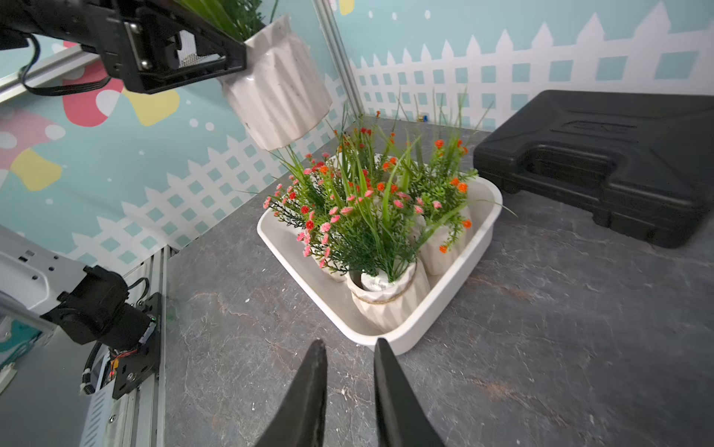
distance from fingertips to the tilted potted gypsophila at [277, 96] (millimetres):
193
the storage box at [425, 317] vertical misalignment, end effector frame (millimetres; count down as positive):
104
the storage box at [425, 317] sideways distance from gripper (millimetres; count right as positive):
72
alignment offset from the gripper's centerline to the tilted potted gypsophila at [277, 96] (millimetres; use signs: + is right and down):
(-63, -79)
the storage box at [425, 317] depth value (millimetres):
247
